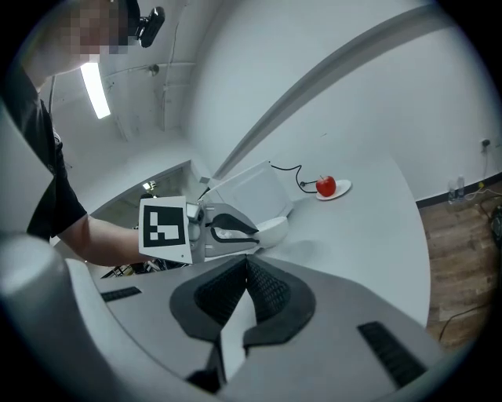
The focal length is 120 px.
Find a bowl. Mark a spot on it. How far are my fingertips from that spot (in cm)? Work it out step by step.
Where the fingertips would meet: pixel (241, 253), depth: about 10.7 cm
Bowl: pixel (272, 231), depth: about 21.5 cm
Forward = object depth - fingertip depth = 21.5 - 10.7 = 10.8 cm
Right of the fingertips: about 5.1 cm
Down from the fingertips: about 0.9 cm
Straight-line distance = sqrt(forward^2 + right^2 + down^2) = sqrt(10.8^2 + 5.1^2 + 0.9^2) = 12.0 cm
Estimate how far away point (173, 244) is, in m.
0.127
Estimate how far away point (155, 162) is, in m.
2.165
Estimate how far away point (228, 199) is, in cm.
35.4
